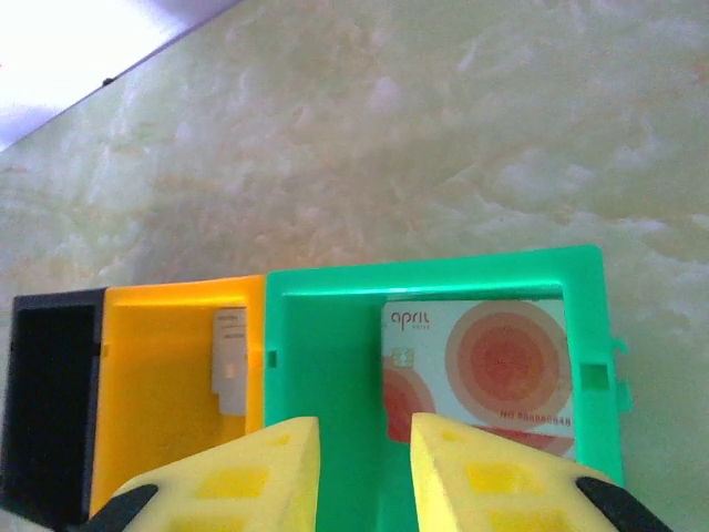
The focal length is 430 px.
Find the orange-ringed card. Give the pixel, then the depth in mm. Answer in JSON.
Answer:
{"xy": [486, 371], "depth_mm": 187}

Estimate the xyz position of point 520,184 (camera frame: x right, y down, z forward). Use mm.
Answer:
(77, -39, 204)

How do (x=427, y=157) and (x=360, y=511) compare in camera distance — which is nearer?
(x=360, y=511)

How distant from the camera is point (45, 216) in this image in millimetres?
465

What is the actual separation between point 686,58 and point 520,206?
8.5cm

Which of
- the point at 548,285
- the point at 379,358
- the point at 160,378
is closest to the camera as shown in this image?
the point at 548,285

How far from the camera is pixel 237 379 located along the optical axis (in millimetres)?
269

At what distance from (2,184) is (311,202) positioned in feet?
1.64

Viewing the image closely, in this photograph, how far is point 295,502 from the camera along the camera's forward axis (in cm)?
6.6

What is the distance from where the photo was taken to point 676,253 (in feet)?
0.56

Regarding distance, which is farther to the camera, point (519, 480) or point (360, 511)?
point (360, 511)

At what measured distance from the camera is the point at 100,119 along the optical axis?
42.1 centimetres

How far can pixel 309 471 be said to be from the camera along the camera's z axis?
0.261 ft

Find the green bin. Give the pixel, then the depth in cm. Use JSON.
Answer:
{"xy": [432, 277], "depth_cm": 13.9}

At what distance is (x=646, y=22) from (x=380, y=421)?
21.5 cm

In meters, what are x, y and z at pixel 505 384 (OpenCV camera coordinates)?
(0.063, 0.050, 0.183)

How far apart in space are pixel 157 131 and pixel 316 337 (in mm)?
279

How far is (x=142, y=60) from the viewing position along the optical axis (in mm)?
392

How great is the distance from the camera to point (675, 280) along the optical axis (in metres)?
0.17
